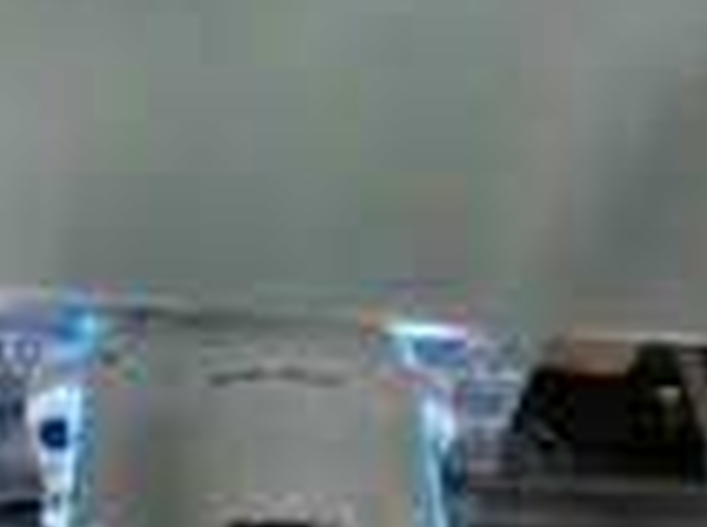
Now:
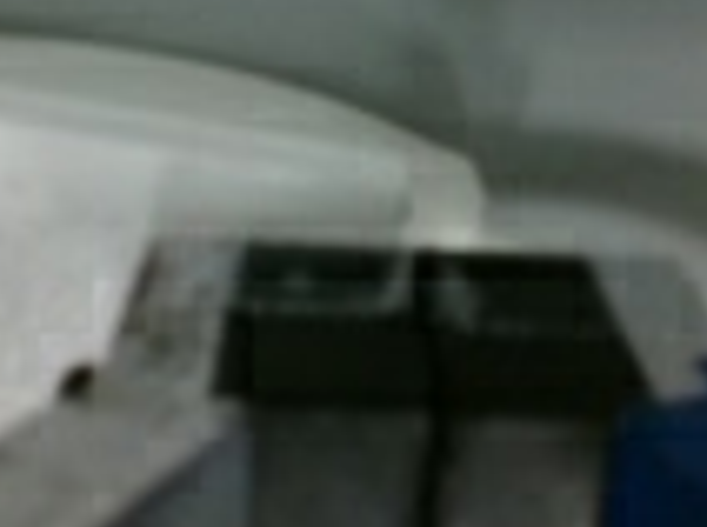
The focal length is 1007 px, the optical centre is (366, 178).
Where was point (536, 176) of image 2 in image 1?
out of view
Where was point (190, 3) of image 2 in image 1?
out of view
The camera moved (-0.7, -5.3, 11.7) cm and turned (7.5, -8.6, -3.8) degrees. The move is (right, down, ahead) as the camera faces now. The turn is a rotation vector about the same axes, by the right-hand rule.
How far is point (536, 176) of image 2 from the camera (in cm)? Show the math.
In image 1: out of view, so can't triangulate
Depth ≈ 8.5 cm
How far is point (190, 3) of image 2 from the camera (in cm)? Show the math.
In image 1: out of view, so can't triangulate
Depth ≈ 8.0 cm
